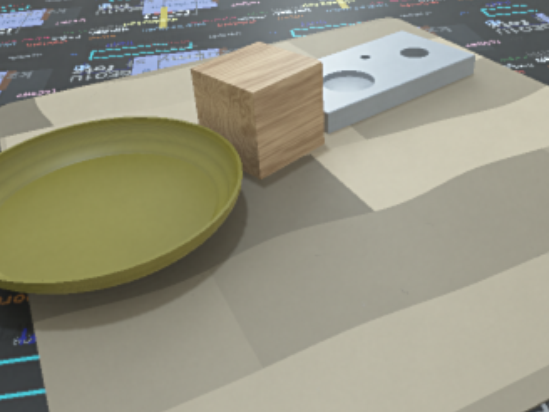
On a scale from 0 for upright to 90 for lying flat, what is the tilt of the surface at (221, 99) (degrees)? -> 0
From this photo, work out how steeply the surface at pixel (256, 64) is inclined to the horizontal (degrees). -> 0
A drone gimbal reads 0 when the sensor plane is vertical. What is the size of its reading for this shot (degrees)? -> 35
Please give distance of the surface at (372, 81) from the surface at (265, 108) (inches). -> 4
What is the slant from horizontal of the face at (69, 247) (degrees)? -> 0
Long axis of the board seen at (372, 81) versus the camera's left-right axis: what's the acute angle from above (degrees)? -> 35
